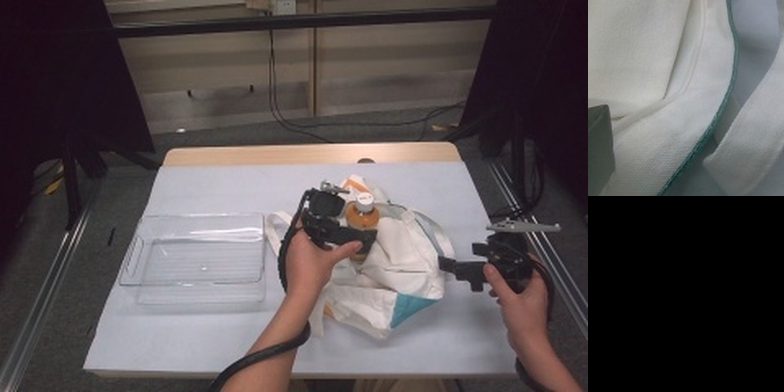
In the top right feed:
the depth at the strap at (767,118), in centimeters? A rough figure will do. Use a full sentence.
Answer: Along the camera's viewing axis, the strap at (767,118) is 12 centimeters out.
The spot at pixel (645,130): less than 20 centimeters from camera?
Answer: Yes.
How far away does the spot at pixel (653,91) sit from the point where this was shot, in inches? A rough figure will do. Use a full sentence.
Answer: Measured from the camera, the spot at pixel (653,91) is 6 inches away.
